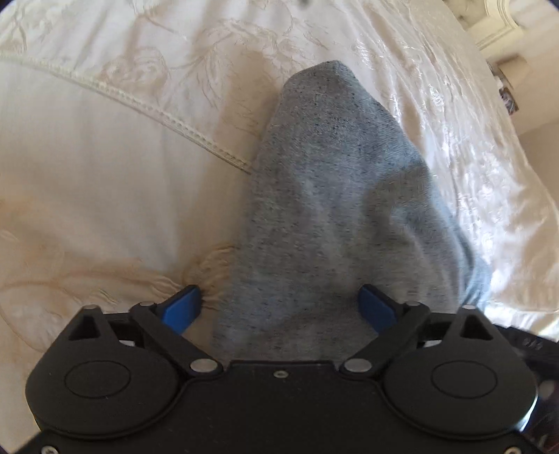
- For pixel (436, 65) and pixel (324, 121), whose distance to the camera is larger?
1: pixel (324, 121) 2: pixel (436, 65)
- 2: pixel (436, 65)
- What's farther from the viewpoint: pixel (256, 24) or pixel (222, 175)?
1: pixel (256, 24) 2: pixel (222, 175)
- 1: pixel (256, 24)
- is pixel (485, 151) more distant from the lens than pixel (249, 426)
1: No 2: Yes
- 2: Yes
